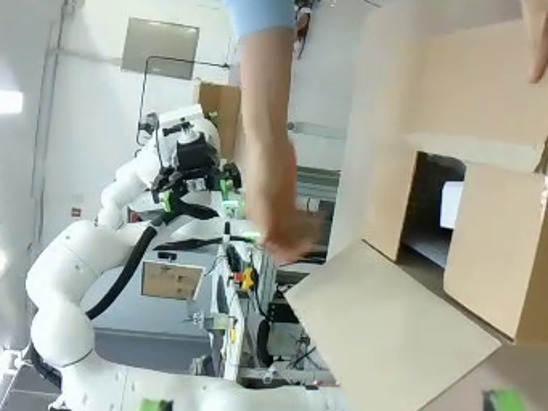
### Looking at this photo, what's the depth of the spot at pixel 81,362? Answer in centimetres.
Looks like 92.4 centimetres.

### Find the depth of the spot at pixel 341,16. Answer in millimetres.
The depth is 3414 millimetres.

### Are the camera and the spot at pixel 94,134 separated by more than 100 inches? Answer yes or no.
yes

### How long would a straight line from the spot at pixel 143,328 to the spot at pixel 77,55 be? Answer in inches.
Close to 102.3 inches.

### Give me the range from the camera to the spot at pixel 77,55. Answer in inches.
I'd say 195.8 inches.

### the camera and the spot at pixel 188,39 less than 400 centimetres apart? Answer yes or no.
no

